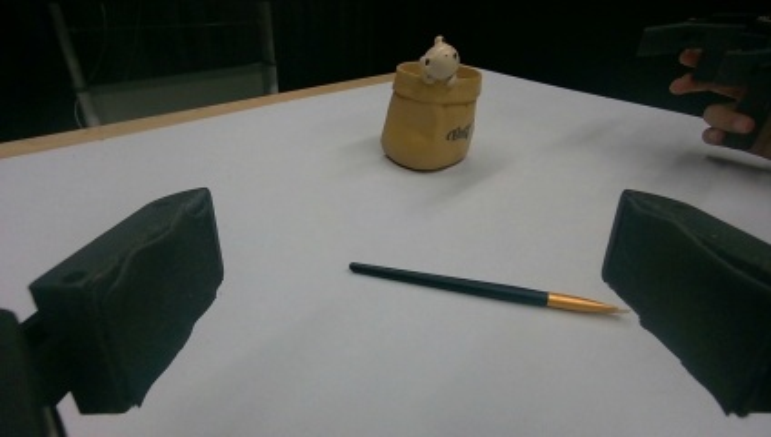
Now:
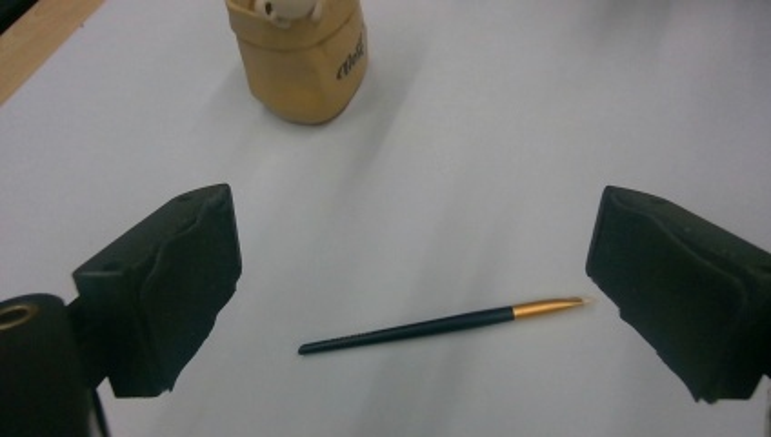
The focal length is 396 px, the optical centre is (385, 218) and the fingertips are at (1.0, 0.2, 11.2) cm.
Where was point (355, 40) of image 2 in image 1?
[465, 123]
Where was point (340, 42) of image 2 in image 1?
[457, 114]
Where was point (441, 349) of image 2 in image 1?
[473, 311]
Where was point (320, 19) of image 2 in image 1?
[452, 87]
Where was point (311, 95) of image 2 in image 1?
[424, 140]
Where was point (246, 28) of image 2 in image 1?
[402, 83]
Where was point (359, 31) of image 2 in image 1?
[469, 120]
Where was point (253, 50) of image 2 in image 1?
[399, 101]
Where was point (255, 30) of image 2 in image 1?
[408, 84]
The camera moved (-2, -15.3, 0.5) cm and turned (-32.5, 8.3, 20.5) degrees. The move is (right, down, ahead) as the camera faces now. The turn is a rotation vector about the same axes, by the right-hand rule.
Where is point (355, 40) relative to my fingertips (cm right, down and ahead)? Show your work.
Same point in image 1: (465, 123)
Lens distortion: small
With the camera's turn undone = (465, 123) rotated by (32.5, -8.3, -20.5) degrees = (322, -206)
Disparity in y = -206 - 40 = -246 px
Pixels from centre = -206 - 218 = -424 px
Depth = (focal length * move down - pixels from centre * move ahead) / disparity = (396 * (-15.3) - (-424) * 0.5) / (-246) = (-6058.8 - (-212)) / (-246) = -5846.8 / (-246) = 23.8 cm
Right of the camera = (x - centre x) * depth / focal length = (355 - 385) * 23.8 / 396 = -1.8 cm
Down from the camera = (y - centre y) * depth / focal length = (40 - 218) * 23.8 / 396 = -10.7 cm
From the fingertips = (right, down, depth) - fingertips = (-1.8, -10.7, 23.8) - (1.0, 0.2, 11.2) = (-2.8, -10.9, 12.6) cm
Would closing now pinch that exact spot? no
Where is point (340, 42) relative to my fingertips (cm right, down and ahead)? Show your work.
Same point in image 1: (457, 114)
Lens distortion: small
With the camera's turn undone = (457, 114) rotated by (32.5, -8.3, -20.5) degrees = (306, -220)
Disparity in y = -220 - 42 = -262 px
Pixels from centre = -220 - 218 = -438 px
Depth = (focal length * move down - pixels from centre * move ahead) / disparity = (396 * (-15.3) - (-438) * 0.5) / (-262) = (-6058.8 - (-219)) / (-262) = -5839.8 / (-262) = 22.3 cm
Right of the camera = (x - centre x) * depth / focal length = (340 - 385) * 22.3 / 396 = -2.5 cm
Down from the camera = (y - centre y) * depth / focal length = (42 - 218) * 22.3 / 396 = -9.9 cm
From the fingertips = (right, down, depth) - fingertips = (-2.5, -9.9, 22.3) - (1.0, 0.2, 11.2) = (-3.5, -10.1, 11.1) cm
Would closing now pinch that exact spot? no
